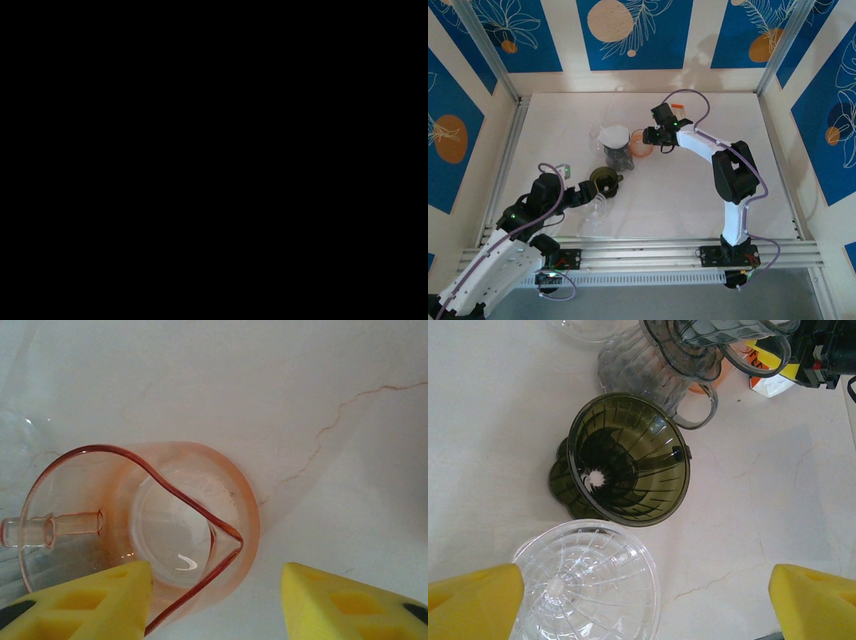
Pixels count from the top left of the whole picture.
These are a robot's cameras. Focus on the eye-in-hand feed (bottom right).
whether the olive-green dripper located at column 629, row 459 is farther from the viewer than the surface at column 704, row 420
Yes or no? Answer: no
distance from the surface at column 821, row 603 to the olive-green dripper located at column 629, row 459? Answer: Best guess: 0.204 m.
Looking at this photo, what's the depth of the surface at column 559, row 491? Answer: Estimated at 0.232 m.
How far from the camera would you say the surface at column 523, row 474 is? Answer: 0.231 m or so.
